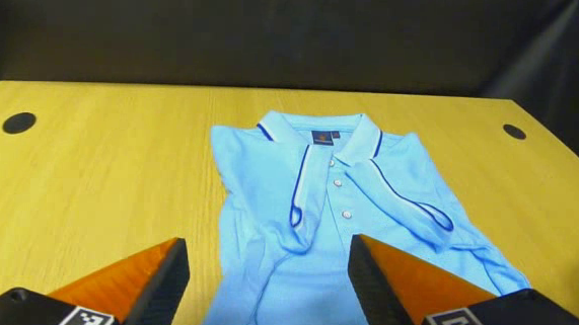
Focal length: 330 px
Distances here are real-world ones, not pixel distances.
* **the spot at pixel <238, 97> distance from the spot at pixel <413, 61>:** 30.3 centimetres
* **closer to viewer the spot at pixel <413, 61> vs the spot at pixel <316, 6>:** The spot at pixel <316, 6>
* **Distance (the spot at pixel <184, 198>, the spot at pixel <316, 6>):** 33.3 centimetres
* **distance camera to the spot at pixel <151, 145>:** 34.8 centimetres
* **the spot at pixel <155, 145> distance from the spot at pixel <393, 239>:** 27.7 centimetres
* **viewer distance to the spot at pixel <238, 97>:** 45.6 centimetres
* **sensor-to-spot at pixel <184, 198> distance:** 29.8 centimetres
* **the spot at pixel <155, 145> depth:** 34.9 centimetres
